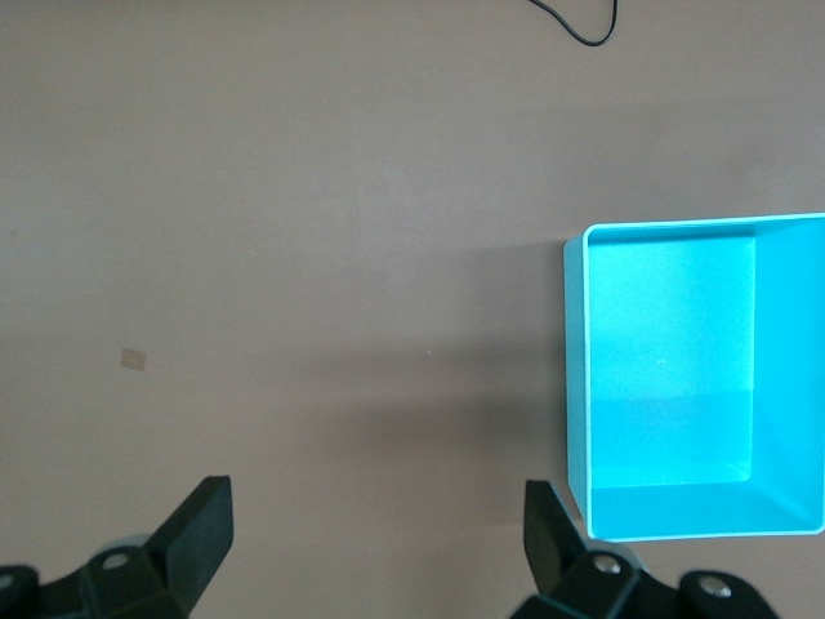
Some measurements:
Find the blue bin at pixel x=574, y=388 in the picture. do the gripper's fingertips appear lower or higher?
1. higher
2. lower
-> 2
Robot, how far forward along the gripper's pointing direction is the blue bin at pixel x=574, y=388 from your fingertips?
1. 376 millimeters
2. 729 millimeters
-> 1
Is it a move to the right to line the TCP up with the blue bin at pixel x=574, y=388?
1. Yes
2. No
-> 1
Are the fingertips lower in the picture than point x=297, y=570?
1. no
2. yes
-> 1
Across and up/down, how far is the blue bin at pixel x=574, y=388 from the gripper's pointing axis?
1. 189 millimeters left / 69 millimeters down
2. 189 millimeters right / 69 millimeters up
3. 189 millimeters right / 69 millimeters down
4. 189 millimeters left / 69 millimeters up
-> 3
